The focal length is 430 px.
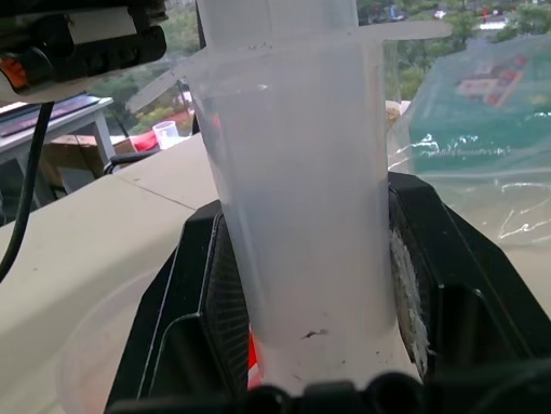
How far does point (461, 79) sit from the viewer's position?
42.9cm

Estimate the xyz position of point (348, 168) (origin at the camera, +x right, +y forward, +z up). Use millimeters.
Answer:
(13, 73, 7)

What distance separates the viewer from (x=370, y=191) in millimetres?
76

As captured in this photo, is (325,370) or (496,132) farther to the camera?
(496,132)

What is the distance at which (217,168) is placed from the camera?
0.256 feet

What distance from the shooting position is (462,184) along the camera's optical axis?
337 millimetres

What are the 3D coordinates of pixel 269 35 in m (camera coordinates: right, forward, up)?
(-0.001, 0.070, 0.029)

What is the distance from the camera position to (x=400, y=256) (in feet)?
0.252

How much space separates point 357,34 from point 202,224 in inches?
1.73

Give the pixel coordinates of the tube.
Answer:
(298,219)

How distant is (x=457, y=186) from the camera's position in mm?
338

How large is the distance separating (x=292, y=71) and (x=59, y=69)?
70 mm

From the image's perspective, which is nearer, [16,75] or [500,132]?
[16,75]

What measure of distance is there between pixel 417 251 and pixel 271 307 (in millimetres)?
32

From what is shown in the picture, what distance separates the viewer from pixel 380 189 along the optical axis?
0.253 ft

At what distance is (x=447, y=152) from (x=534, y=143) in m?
0.067

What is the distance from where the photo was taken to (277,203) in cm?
7.4
